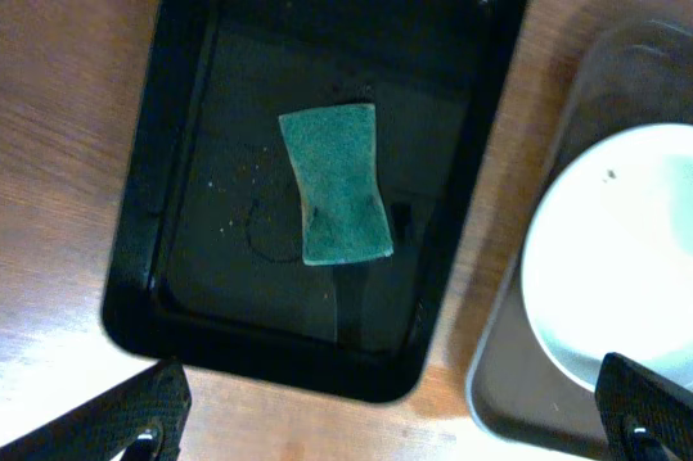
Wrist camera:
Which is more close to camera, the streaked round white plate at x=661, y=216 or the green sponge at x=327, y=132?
green sponge
